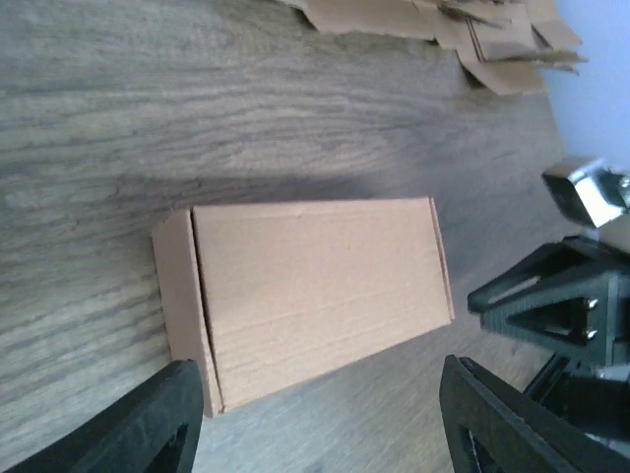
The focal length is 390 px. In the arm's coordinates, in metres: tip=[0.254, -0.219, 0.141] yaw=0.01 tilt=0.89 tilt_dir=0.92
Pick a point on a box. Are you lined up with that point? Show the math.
Box: pixel (283, 293)
Where the gripper would land if lowered vertically: (202, 361)
Gap right in the image ≈ 0.038 m
Gap up in the image ≈ 0.030 m
Image right, in the arm's axes = (cos(yaw), sin(yaw)) = (cos(0.01), sin(0.01)) = (1.000, 0.010)
Image up, in the arm's axes = (-sin(yaw), cos(yaw)) = (-0.010, 1.000)
Move = gap right × image right + gap up × image up = 0.038 × (1.000, 0.010) + 0.030 × (-0.010, 1.000) = (0.038, 0.030) m
New position = tip + move = (0.254, -0.219) + (0.038, 0.030) = (0.292, -0.189) m
Distance to move = √(0.038² + 0.030²) = 0.048 m
Lined up (within 0.02 m)? 0.048 ≥ 0.02, so no
